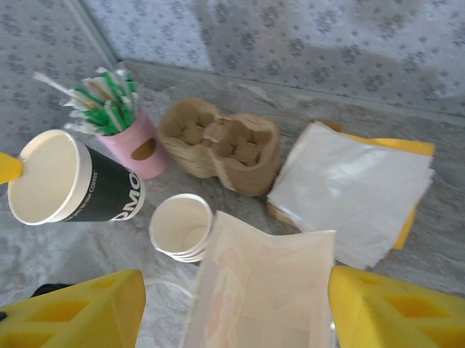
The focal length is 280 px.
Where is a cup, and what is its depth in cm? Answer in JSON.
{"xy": [67, 163], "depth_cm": 29.5}
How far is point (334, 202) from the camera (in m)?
0.476
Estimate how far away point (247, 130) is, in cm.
50.5
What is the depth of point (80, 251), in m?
0.576
